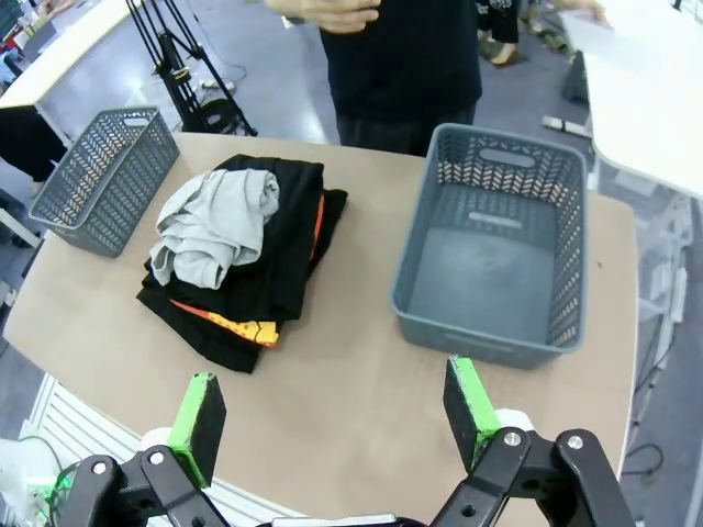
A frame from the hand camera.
Checking: how far is the spot at pixel (126, 225) from my camera right now?
(A) 140.1 cm (B) 33.7 cm (C) 16.5 cm (D) 68.7 cm
-> D
I need to know which of the spot at pixel (143, 222) and the spot at pixel (613, 299) is farther from the camera.
(A) the spot at pixel (143, 222) (B) the spot at pixel (613, 299)
-> A
Give an estimate of the distance between the spot at pixel (160, 421) and the spot at pixel (178, 337).
(A) 24.0 cm (B) 13.7 cm (C) 7.8 cm (D) 4.4 cm
-> B
How far from the camera would you say the spot at pixel (160, 421) is?
(A) 29.4 cm (B) 53.3 cm
-> B
Compare the depth of the spot at pixel (174, 66) and the spot at pixel (178, 337). Which is farther?
(A) the spot at pixel (174, 66) (B) the spot at pixel (178, 337)
-> A
What distance separates the spot at pixel (307, 104) from the camera?
(A) 750.5 cm (B) 1412.8 cm (C) 398.7 cm (D) 211.8 cm
-> D
Give me the direct distance from the spot at pixel (307, 104) to the spot at pixel (174, 66).
(A) 181.5 cm (B) 89.6 cm
-> B
how far the spot at pixel (143, 222) from the spot at pixel (126, 225)
(A) 3.7 cm (B) 1.9 cm (C) 2.6 cm (D) 1.3 cm
-> A
